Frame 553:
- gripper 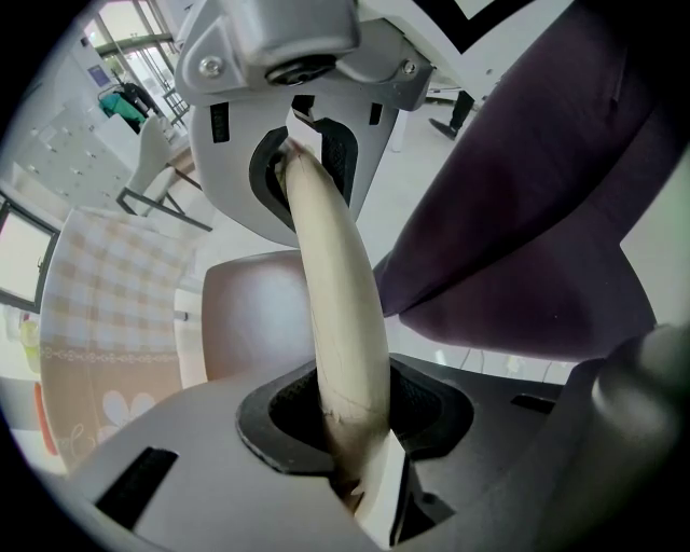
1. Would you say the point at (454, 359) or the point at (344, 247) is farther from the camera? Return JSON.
{"estimate": "point at (454, 359)"}
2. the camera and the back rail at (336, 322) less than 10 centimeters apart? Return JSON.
{"estimate": true}
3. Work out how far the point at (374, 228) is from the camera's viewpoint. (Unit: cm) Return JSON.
{"estimate_cm": 84.5}
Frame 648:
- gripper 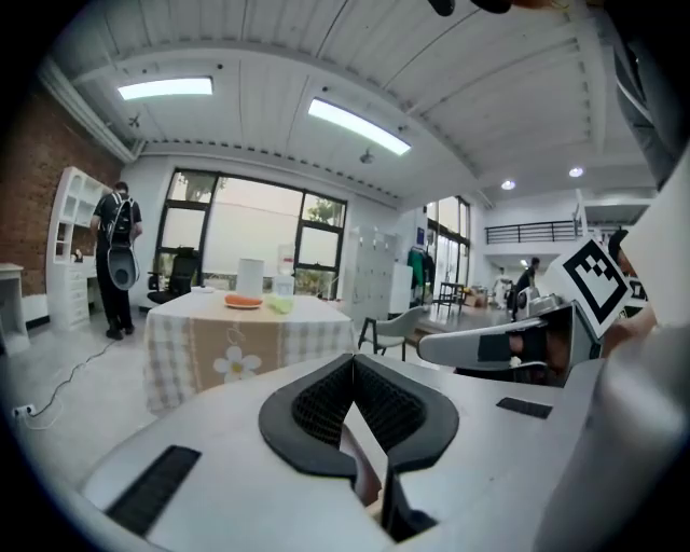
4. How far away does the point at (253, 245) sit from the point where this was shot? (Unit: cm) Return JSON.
{"estimate_cm": 268.8}
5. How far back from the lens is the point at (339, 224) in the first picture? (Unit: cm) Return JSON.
{"estimate_cm": 8.2}
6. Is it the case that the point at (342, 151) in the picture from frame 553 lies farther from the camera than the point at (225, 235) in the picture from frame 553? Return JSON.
{"estimate": false}
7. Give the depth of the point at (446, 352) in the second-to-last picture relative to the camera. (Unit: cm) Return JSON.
{"estimate_cm": 64.4}
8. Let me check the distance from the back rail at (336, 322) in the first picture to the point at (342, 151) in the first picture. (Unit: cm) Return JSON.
{"estimate_cm": 9.0}
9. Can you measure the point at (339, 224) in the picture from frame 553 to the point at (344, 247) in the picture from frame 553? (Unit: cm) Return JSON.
{"estimate_cm": 1.4}
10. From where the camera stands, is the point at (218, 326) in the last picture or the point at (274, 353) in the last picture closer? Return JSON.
{"estimate": "point at (218, 326) in the last picture"}
